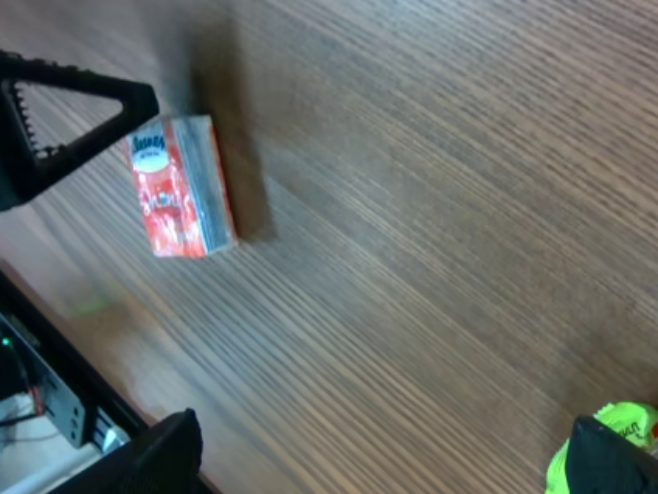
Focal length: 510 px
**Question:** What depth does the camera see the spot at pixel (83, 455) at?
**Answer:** About 454 mm

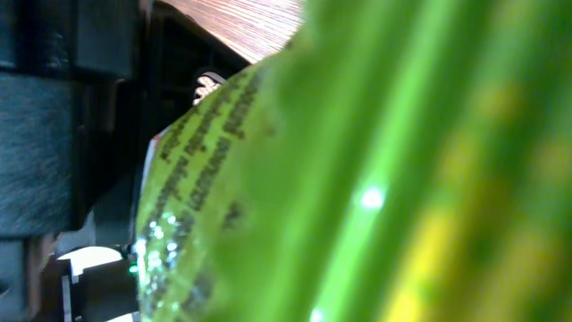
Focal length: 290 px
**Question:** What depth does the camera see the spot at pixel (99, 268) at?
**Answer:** About 317 mm

